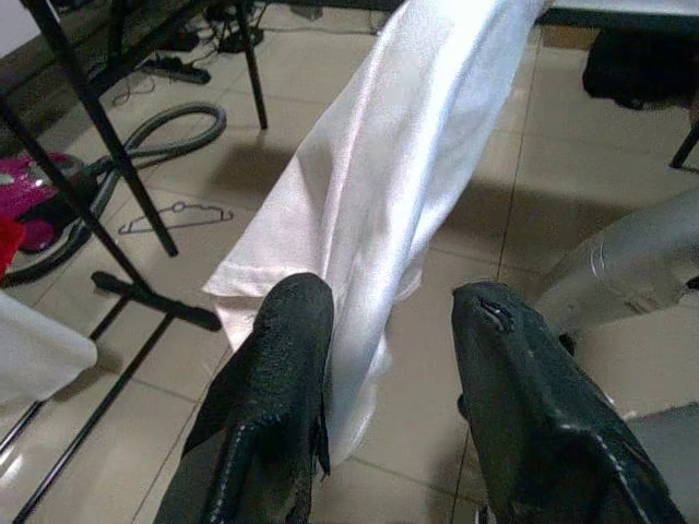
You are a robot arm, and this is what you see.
From this vantage point, how far off is the point at (481, 269)? Answer: 1074 mm
What depth would a depth sensor at the camera report for the point at (374, 345)? Answer: 90 mm
Between the point at (653, 230) and the point at (97, 181), what's closest to the camera? Answer: the point at (653, 230)
Need to know the nearer one: the point at (401, 476) or the point at (688, 260). Answer: the point at (688, 260)
How far would I have to move to get from the point at (688, 260) to the point at (449, 40) in a straight line? Answer: 374 mm
How far off is the point at (449, 40) from whoever took this picture? Answer: 111 mm
